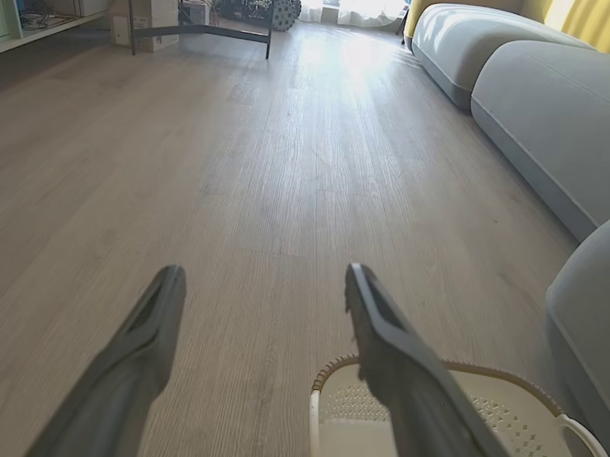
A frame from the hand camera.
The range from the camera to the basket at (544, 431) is 19.2 inches.
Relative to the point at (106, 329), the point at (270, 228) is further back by 12.0 inches.
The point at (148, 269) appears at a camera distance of 31.0 inches.
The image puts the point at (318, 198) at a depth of 43.6 inches.
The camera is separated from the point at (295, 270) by 33.4 inches.
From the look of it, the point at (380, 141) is 59.8 inches from the camera.
